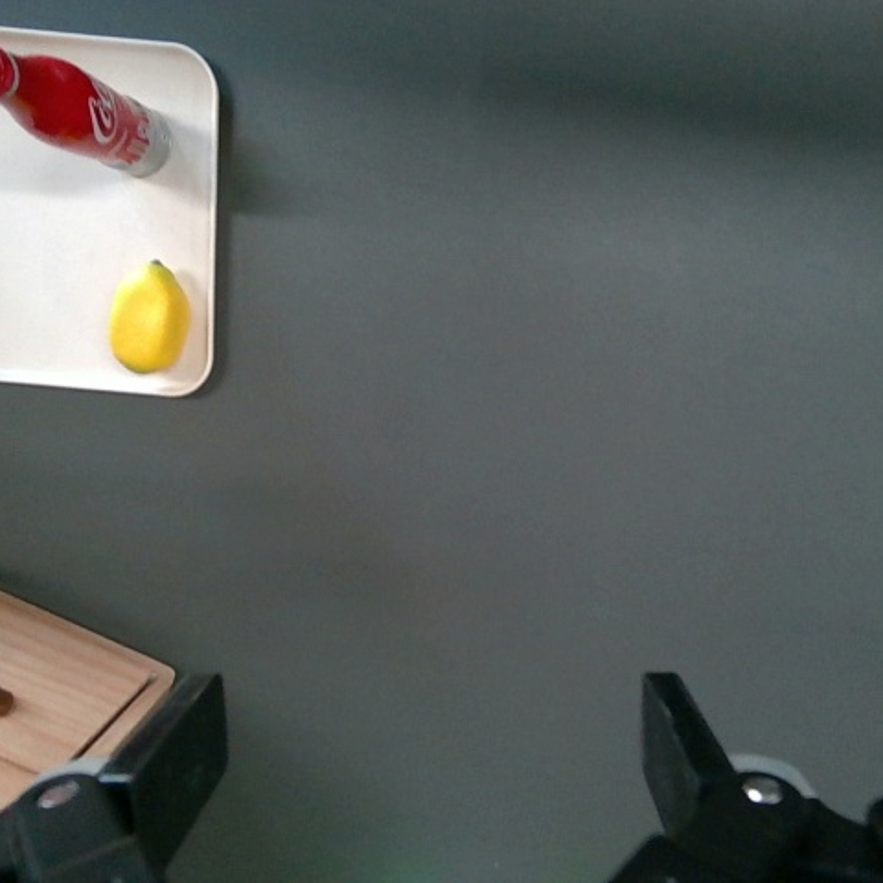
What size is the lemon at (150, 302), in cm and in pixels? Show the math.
Real span ~ 8.5 cm
Edge pixels: (150, 262), (150, 372)
Apparent span = 372 - 262 = 110 px
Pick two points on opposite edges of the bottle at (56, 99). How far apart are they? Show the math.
Real span ~ 4.8 cm
Edge pixels: (36, 134), (76, 66)
Apparent span = sqrt((76 - 36)**2 + (134 - 66)**2) = 79 px
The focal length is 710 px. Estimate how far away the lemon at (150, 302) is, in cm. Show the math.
Depth = focal length * real span / apparent span = 710 * 8.5 / 110 = 54.9 cm
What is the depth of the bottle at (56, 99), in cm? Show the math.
Depth = focal length * real span / apparent span = 710 * 4.8 / 79 = 43.1 cm
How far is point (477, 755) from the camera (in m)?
0.641
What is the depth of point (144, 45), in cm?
53.7
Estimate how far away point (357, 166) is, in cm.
55.6
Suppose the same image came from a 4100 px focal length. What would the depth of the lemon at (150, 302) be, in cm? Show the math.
Depth = focal length * real span / apparent span = 4100 * 8.5 / 110 = 316.8 cm
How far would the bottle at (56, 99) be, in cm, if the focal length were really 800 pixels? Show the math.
Depth = focal length * real span / apparent span = 800 * 4.8 / 79 = 48.6 cm
